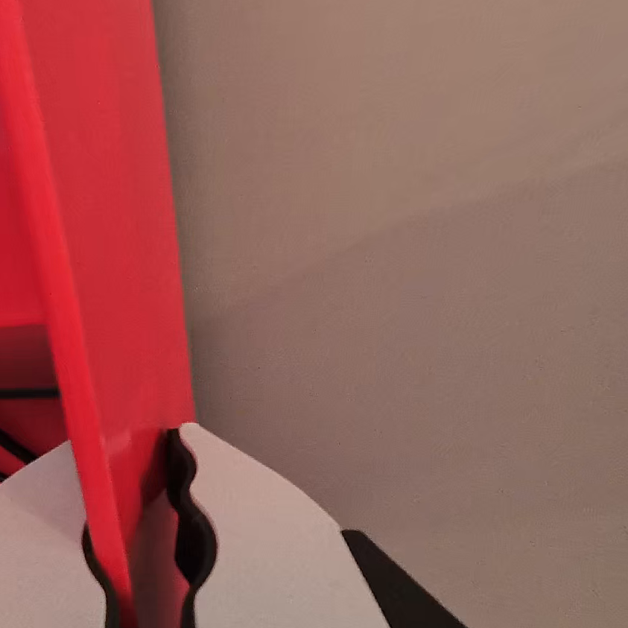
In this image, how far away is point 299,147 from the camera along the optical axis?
0.189 meters

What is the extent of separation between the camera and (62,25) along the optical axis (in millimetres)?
91

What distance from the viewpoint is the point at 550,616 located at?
0.659 feet

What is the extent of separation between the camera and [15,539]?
0.260 feet

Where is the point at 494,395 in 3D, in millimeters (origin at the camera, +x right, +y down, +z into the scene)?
(50, 27, 194)

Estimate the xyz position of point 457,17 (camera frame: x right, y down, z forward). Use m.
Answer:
(0.030, -0.068, 0.184)

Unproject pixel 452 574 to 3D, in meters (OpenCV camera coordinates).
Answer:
(0.045, 0.087, 0.201)

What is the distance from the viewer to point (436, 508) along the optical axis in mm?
199

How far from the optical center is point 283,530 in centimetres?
9.2

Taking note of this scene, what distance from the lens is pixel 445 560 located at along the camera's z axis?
201 mm

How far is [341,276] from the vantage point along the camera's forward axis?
19.2 cm

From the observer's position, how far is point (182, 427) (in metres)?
0.117
